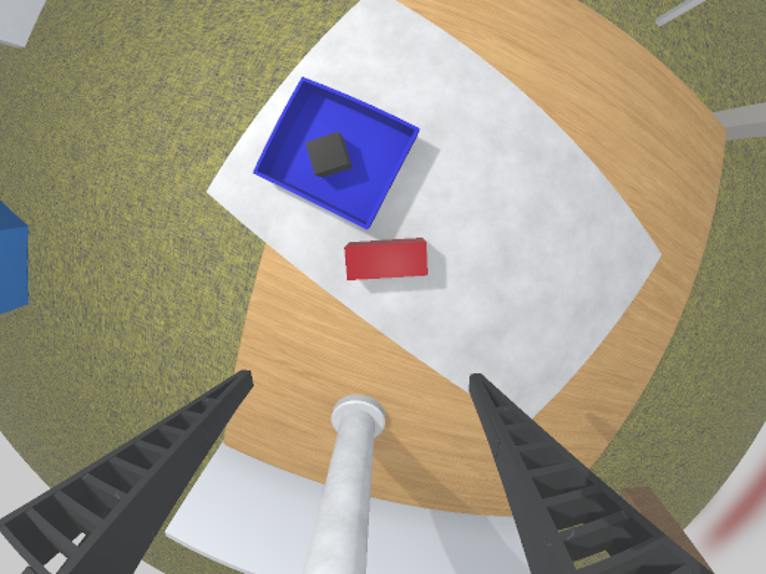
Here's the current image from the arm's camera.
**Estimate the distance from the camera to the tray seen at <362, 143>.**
Maybe 16.6 inches.

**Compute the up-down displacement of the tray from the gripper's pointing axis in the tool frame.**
The tray is 6.3 inches up.

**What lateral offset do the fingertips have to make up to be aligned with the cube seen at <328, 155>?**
Probably 2.6 inches to the left.

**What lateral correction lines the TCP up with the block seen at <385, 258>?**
I'd say 0.2 inches to the right.

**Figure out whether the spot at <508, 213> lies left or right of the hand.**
I'm going with right.

